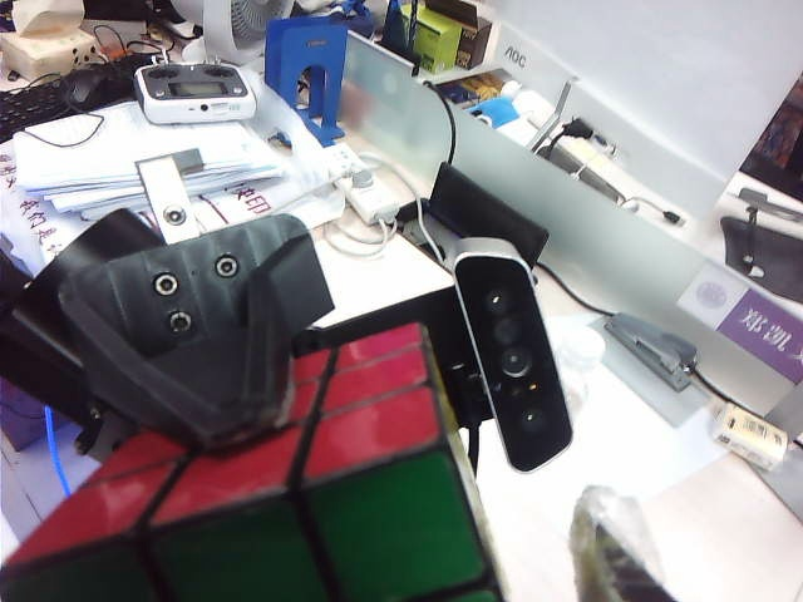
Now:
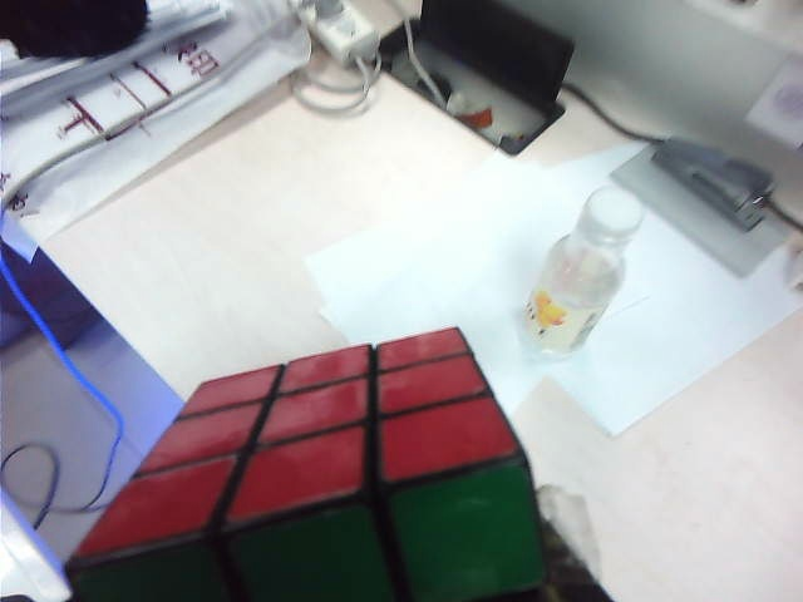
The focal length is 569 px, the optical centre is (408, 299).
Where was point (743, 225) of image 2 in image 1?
[675, 386]
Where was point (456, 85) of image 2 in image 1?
[451, 250]
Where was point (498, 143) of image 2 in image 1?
hidden
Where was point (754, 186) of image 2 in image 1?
[683, 356]
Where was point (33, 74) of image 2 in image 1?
[121, 189]
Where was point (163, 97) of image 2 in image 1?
[222, 225]
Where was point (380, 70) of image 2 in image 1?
[395, 232]
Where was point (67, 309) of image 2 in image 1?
[39, 406]
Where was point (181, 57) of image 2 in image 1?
[240, 197]
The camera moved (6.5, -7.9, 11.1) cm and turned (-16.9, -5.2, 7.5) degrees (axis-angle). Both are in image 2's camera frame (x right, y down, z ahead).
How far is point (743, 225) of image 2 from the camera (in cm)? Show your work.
In image 1: (675, 386)
Lens distortion: small
With the camera's turn undone = (675, 386) rotated by (16.9, 5.2, -7.5) degrees = (742, 176)
Parallax in y = 176 - 225 = -49 px
Pixels from centre = 176 - 299 = -123 px
Depth = (focal length * move down - pixels from centre * move ahead) / parallax = (569 * (-7.9) - (-123) * 11.1) / (-49) = (-4495.1 - (-1365.3)) / (-49) = -3129.8 / (-49) = 63.9 cm
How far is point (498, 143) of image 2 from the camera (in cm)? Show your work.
In image 1: hidden, so can't triangulate
Estimated depth ≈ 69.3 cm
